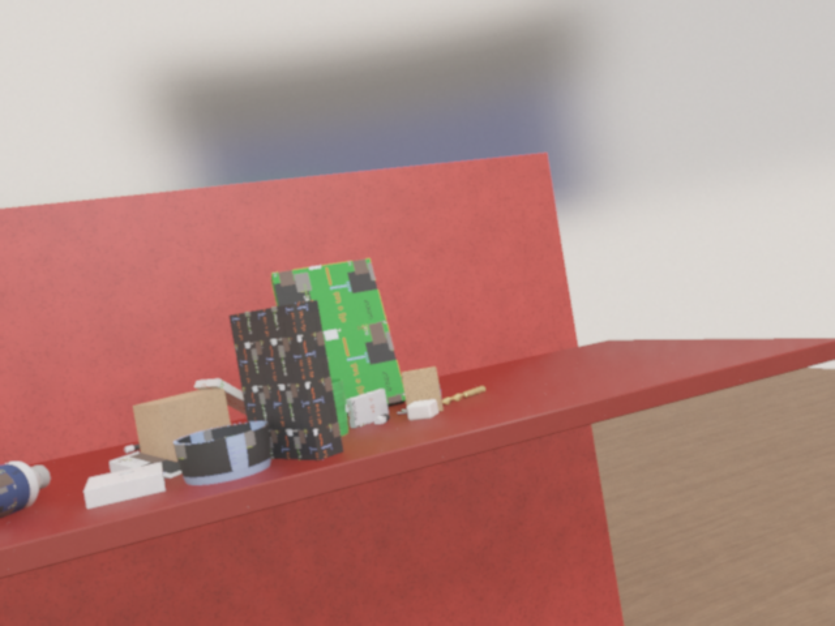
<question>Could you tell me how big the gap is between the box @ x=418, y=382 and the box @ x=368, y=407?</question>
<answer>0.038 m</answer>
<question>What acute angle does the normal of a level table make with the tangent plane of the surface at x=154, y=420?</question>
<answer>1 degree</answer>
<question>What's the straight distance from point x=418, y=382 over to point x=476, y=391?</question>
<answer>0.140 m</answer>
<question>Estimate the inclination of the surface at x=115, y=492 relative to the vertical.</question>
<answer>1 degree</answer>
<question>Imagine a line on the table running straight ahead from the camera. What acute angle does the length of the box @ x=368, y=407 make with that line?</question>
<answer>38 degrees</answer>
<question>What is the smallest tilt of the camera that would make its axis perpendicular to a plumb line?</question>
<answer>2 degrees</answer>
